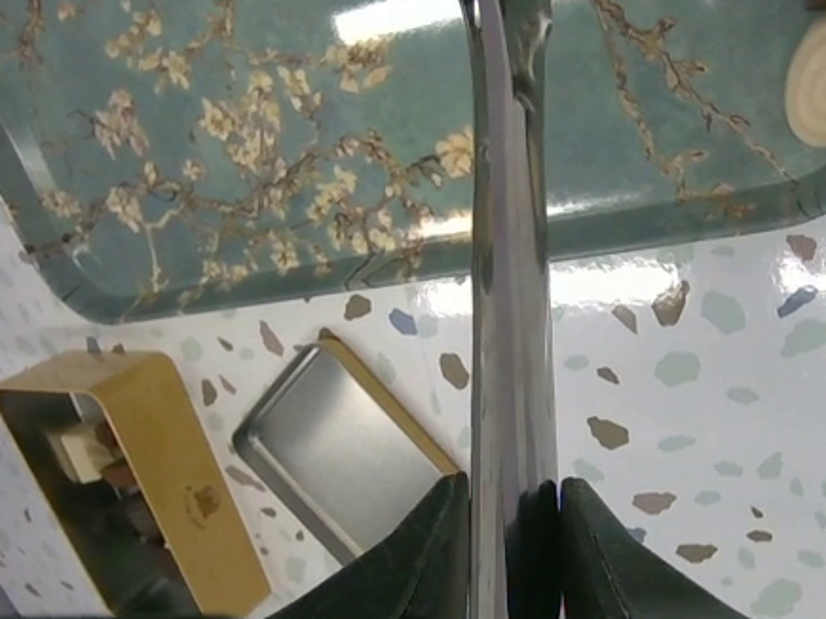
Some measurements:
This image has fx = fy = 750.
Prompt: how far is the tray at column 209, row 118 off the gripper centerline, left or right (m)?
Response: left by 0.139

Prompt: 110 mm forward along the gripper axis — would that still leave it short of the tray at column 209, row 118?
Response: Yes.

